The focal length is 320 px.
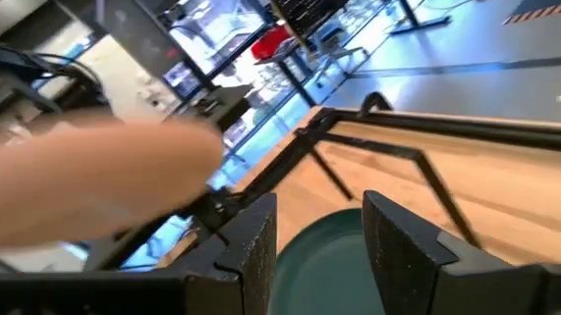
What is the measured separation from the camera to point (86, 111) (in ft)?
1.810

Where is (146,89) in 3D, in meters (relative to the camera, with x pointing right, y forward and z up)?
(-1.290, 3.101, 0.658)

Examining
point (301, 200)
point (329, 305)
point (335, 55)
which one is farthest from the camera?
point (335, 55)

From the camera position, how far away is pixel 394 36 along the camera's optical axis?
3581mm

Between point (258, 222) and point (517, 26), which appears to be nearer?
point (258, 222)

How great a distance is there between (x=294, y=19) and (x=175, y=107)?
5.078 ft

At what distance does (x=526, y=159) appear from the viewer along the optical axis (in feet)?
1.216

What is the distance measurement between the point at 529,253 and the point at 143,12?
1.024m

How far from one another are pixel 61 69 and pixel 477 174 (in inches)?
25.51

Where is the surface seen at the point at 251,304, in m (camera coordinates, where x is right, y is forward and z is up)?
(-0.006, 0.068, -0.031)

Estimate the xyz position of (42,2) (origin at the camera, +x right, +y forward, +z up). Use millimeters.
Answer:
(-2080, 2799, 1359)

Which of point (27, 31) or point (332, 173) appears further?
point (27, 31)

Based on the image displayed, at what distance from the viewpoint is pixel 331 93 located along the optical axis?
11.554ft

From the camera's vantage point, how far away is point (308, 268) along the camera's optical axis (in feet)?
1.290

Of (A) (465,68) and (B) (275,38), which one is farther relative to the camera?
(B) (275,38)

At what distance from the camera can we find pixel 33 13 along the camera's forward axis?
2.807 metres

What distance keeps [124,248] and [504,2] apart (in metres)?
3.253

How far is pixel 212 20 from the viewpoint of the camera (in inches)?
130.32

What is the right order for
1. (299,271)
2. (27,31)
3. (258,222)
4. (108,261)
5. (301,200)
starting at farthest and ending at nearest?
1. (27,31)
2. (108,261)
3. (301,200)
4. (299,271)
5. (258,222)

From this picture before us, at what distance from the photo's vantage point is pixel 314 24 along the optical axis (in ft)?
7.990

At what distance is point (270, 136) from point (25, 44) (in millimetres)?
2350

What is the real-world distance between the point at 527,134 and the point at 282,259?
344 millimetres

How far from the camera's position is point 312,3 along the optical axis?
7.786ft
